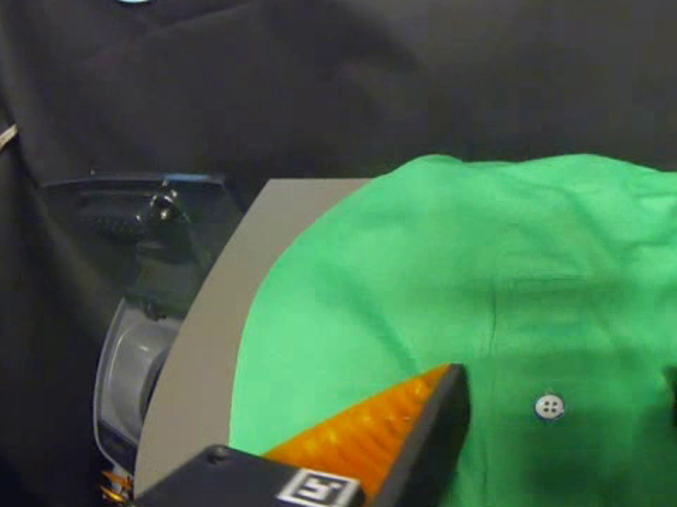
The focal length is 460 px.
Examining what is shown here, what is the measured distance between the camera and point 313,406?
174 millimetres

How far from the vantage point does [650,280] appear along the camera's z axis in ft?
0.462

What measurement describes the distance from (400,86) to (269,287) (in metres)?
0.547

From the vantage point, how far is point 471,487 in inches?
5.09

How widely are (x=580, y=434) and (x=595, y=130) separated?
0.656 metres

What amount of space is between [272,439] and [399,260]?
0.337 ft

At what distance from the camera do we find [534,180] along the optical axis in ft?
0.653

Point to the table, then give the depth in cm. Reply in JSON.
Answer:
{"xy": [212, 324], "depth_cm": 26.7}

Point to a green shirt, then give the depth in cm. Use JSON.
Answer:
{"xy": [577, 280], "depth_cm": 15.4}

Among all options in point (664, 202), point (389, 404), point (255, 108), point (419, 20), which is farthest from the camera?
point (255, 108)

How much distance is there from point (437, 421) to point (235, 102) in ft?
2.516

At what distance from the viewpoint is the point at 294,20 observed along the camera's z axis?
0.622 metres

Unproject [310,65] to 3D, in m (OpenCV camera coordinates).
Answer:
(-0.067, -0.319, 0.676)

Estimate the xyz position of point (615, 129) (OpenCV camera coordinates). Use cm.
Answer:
(42.2, -22.4, 60.0)

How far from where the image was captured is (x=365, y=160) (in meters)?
0.793

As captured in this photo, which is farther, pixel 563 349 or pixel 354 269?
pixel 354 269

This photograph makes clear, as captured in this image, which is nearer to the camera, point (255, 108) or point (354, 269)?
point (354, 269)

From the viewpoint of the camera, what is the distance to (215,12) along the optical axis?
2.111 feet

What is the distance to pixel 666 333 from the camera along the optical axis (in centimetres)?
12.7
